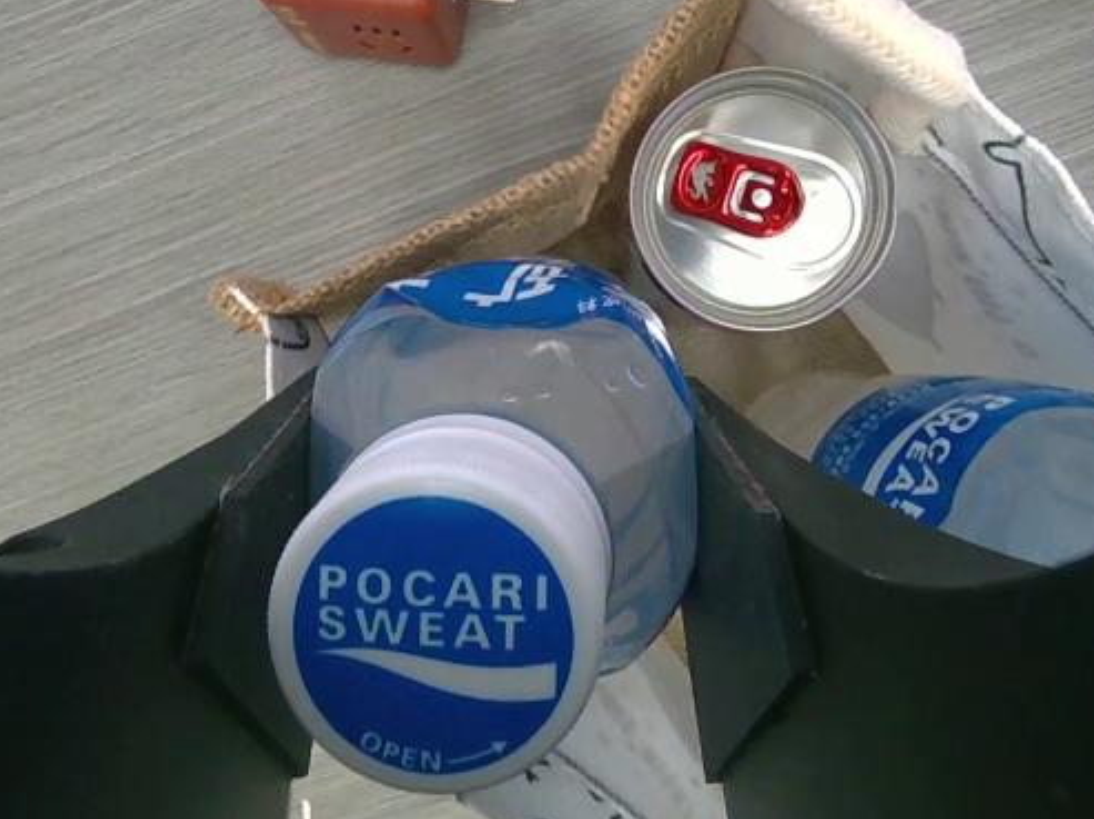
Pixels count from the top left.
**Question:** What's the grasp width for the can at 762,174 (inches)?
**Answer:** 2.0 inches.

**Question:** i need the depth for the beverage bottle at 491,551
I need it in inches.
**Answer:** 3.3 inches.

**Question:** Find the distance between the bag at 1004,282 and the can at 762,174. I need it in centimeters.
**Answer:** 6.4 centimeters.

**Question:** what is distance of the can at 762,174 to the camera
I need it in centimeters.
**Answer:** 16.6 centimeters.

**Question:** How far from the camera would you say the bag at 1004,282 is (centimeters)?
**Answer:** 18.6 centimeters.

